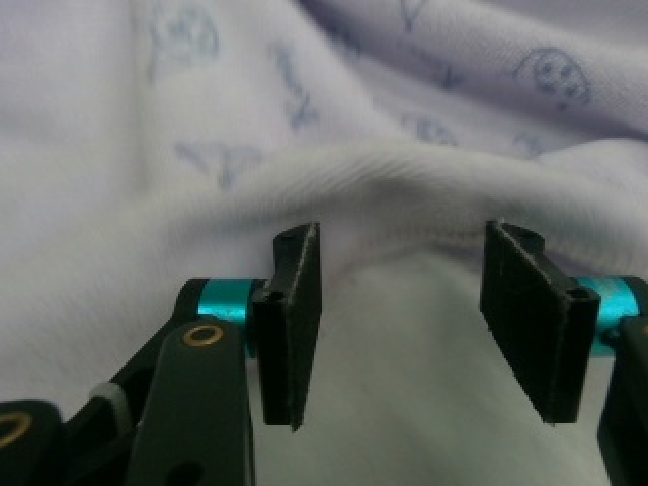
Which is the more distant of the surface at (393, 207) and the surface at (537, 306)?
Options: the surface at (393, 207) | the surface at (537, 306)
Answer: the surface at (393, 207)
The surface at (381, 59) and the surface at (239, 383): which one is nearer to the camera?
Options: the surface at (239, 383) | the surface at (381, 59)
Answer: the surface at (239, 383)
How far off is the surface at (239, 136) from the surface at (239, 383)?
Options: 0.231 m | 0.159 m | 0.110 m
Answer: 0.110 m
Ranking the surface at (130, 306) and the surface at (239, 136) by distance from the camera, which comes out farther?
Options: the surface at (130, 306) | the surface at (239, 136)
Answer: the surface at (239, 136)
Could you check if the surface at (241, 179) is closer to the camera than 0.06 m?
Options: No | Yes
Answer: No
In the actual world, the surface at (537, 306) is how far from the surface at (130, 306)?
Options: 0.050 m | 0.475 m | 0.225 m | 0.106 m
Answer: 0.106 m
